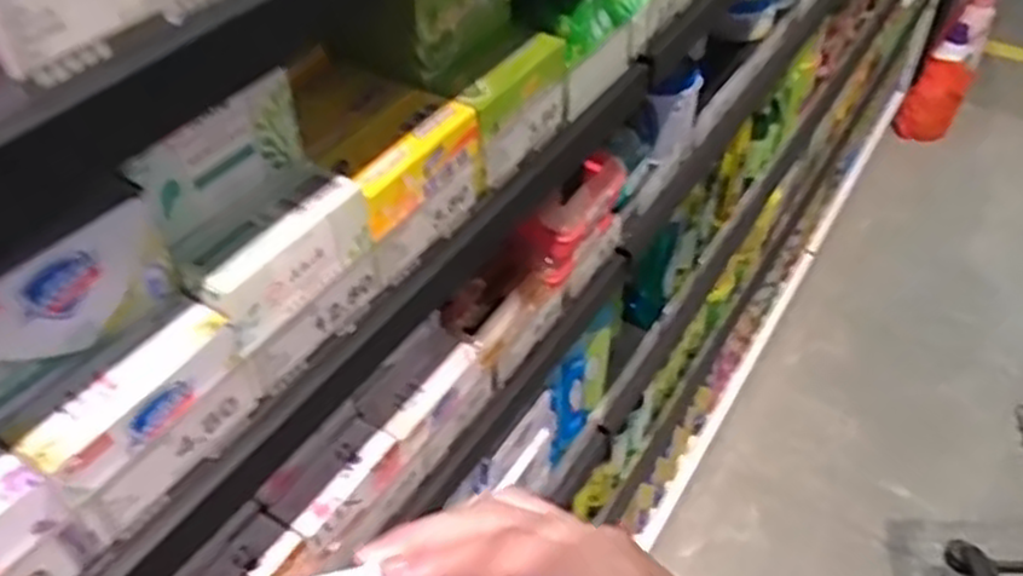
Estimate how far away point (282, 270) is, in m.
0.412
